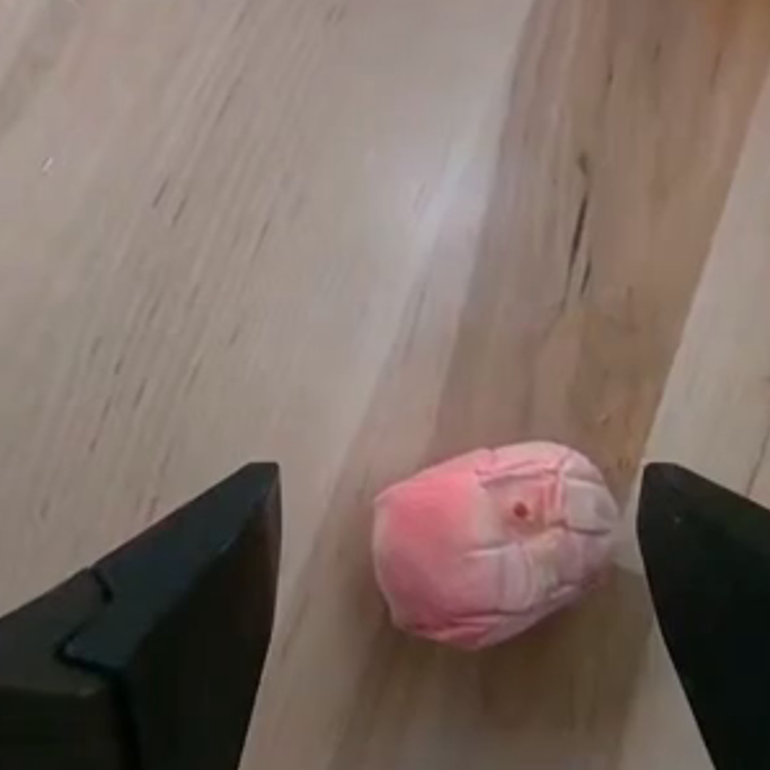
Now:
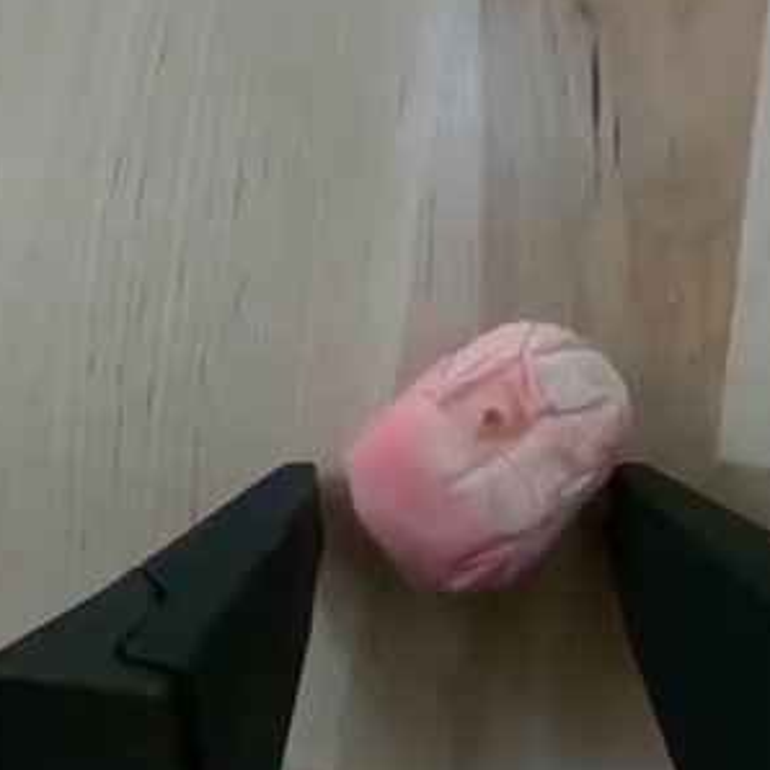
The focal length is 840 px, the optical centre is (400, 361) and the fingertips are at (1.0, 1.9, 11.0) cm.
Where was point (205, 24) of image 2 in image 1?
[271, 88]
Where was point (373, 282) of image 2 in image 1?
[360, 341]
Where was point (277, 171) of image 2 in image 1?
[302, 226]
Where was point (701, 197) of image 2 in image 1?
[642, 341]
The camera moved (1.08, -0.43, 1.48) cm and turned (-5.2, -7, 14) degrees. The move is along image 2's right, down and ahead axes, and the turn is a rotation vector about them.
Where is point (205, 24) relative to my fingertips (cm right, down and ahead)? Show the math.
In image 1: (271, 88)
Lens distortion: small
With the camera's turn undone = (271, 88) rotated by (5.2, 7, -14) degrees = (299, 35)
Parallax in x = 299 - 205 = 94 px
Pixels from centre = 299 - 400 = -101 px
Depth = (focal length * move right - pixels from centre * move ahead) / parallax = (840 * 1.08 - (-101) * 1.48) / 94 = (907.2 - (-149.48)) / 94 = 1056.68 / 94 = 11.2 cm
Right of the camera = (x - centre x) * depth / focal length = (205 - 400) * 11.2 / 840 = -2.6 cm
Down from the camera = (y - centre y) * depth / focal length = (24 - 361) * 11.2 / 840 = -4.5 cm
From the fingertips = (right, down, depth) - fingertips = (-2.6, -4.5, 11.2) - (1.0, 1.9, 11.0) = (-3.6, -6.4, 0.2) cm
Between the fingers? no
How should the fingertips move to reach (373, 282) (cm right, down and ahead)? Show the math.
In image 1: (360, 341)
Lens distortion: small
With the camera's turn undone = (360, 341) rotated by (5.2, 7, -14) degrees = (449, 263)
Parallax in x = 449 - 373 = 76 px
Pixels from centre = 449 - 400 = 49 px
Depth = (focal length * move right - pixels from centre * move ahead) / parallax = (840 * 1.08 - 49 * 1.48) / 76 = (907.2 - 72.52) / 76 = 834.68 / 76 = 11.0 cm
Right of the camera = (x - centre x) * depth / focal length = (373 - 400) * 11.0 / 840 = -0.4 cm
Down from the camera = (y - centre y) * depth / focal length = (282 - 361) * 11.0 / 840 = -1.0 cm
From the fingertips = (right, down, depth) - fingertips = (-0.4, -1.0, 11.0) - (1.0, 1.9, 11.0) = (-1.4, -2.9, 0.0) cm
Between the fingers? no
